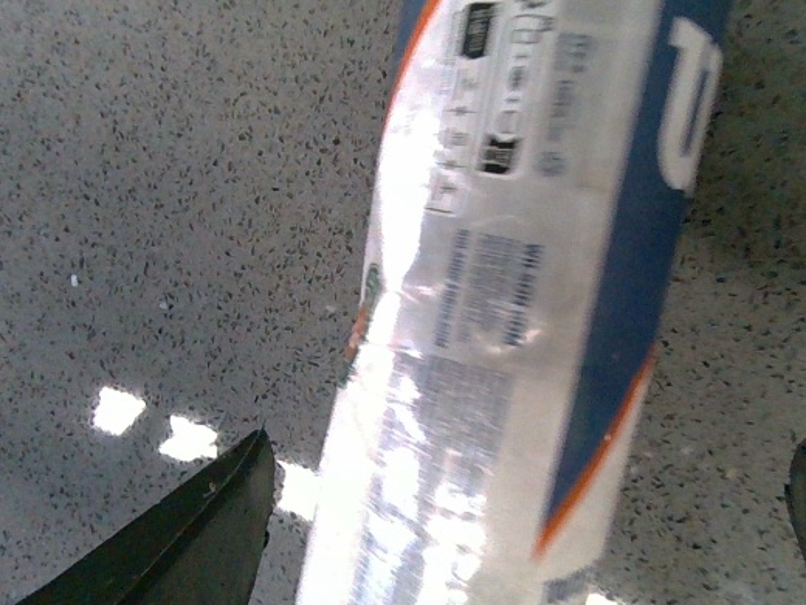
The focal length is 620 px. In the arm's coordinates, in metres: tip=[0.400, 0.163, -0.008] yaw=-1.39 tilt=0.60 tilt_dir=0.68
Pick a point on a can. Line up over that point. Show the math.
Can: pixel (515, 292)
Going straight down, the gripper lands at: (524, 446)
Gap right in the picture ≈ -0.001 m
Gap up in the picture ≈ 0.027 m
Picture right, in the arm's axes = (cos(yaw), sin(yaw)) = (cos(-1.39), sin(-1.39)) = (0.180, -0.984)
Picture up, in the arm's axes = (-sin(yaw), cos(yaw)) = (0.984, 0.180)
Move = gap right · picture right + gap up · picture up = -0.001 · (0.180, -0.984) + 0.027 · (0.984, 0.180) = (0.026, 0.006) m
Target = tip + move = (0.400, 0.163) + (0.026, 0.006) = (0.426, 0.169) m
Distance to move = √(0.026² + 0.006²) = 0.027 m
Lined up to begin with (within 0.02 m)? 0.027 ≥ 0.02, so no
